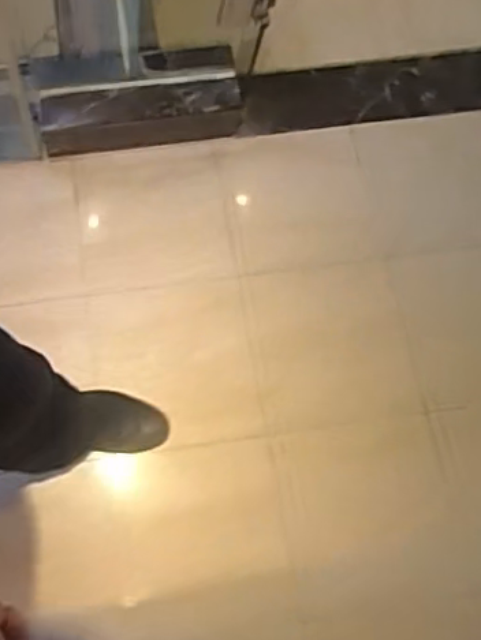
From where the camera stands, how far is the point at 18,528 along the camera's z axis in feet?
4.497

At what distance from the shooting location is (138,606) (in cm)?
135.6

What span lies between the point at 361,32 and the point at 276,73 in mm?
202

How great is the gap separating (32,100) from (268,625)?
1032mm

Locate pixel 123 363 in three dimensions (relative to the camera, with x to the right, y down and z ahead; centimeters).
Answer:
(-22.2, 7.6, 146.2)

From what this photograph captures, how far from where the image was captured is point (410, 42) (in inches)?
64.68

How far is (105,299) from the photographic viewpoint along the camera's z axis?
1474mm

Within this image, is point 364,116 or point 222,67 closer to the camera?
point 222,67

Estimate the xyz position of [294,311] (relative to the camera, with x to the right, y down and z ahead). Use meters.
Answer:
(0.097, -0.023, 1.494)

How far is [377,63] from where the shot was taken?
1627 millimetres

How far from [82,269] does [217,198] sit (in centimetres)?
30.3

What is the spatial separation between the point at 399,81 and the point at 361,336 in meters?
0.562

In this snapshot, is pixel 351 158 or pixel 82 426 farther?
pixel 351 158

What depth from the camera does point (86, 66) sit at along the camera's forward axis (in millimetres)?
1429

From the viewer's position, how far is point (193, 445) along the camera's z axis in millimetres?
1445

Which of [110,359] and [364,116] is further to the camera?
[364,116]

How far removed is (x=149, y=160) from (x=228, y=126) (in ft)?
0.585

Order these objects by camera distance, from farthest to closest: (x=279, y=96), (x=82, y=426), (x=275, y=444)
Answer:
(x=279, y=96) > (x=275, y=444) > (x=82, y=426)

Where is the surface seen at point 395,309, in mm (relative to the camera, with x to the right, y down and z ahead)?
(291, -31, 1538)

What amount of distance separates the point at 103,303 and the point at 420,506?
2.157 feet

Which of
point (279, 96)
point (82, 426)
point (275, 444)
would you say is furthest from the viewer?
point (279, 96)

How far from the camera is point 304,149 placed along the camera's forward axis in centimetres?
157.8

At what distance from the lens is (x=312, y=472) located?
1.435m
